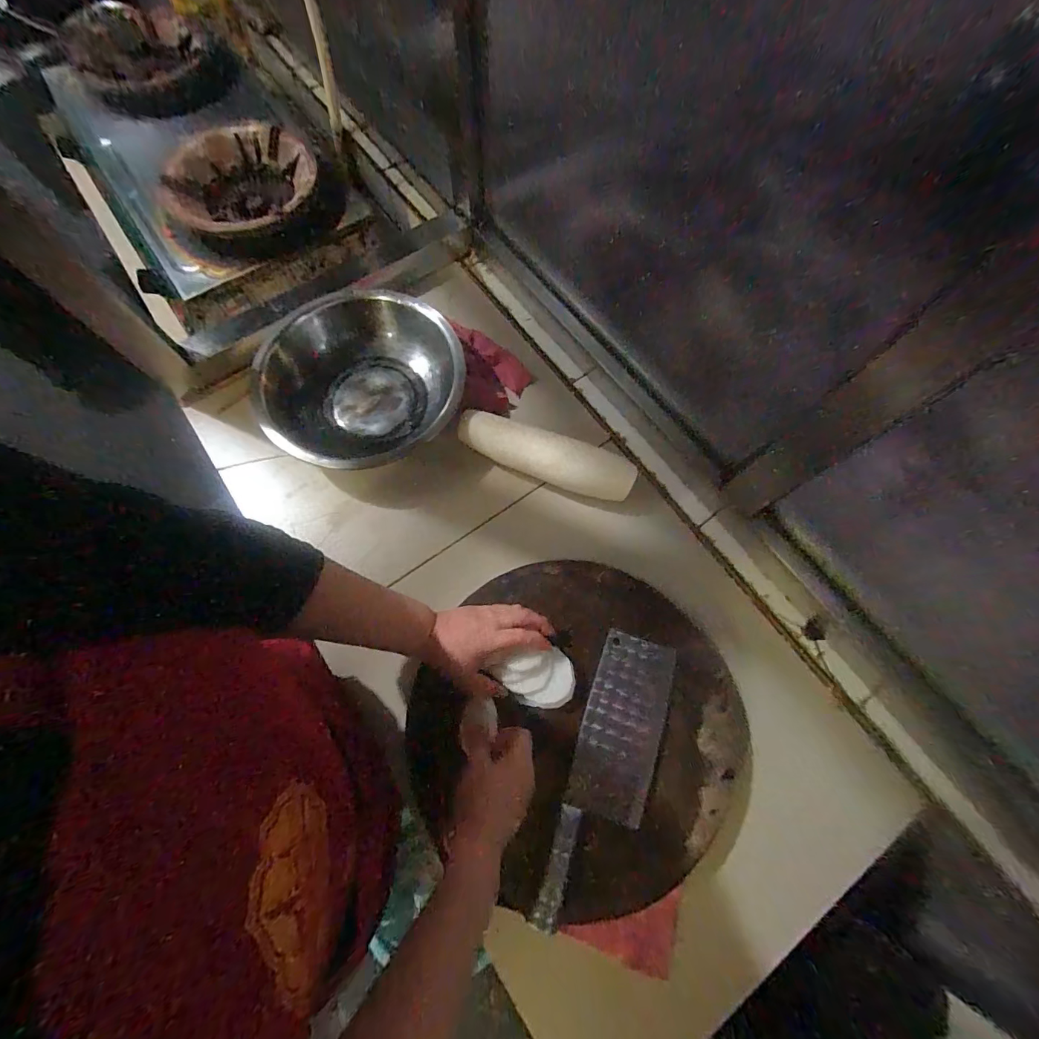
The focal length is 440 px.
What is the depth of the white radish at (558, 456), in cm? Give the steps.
Edges: (457, 426), (634, 485)
True span ≈ 26.0 cm
Span in the image = √((634 − 457)² + (485 − 426)²) = 187 px
Depth = focal length × true span / span in the image = 440 × 26.0 / 187 = 61.2 cm
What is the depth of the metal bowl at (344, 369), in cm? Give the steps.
Edges: (251, 379), (466, 379)
True span ≈ 31.0 cm
Span in the image = 466 − 251 = 215 px
Depth = focal length × true span / span in the image = 440 × 31.0 / 215 = 63.4 cm
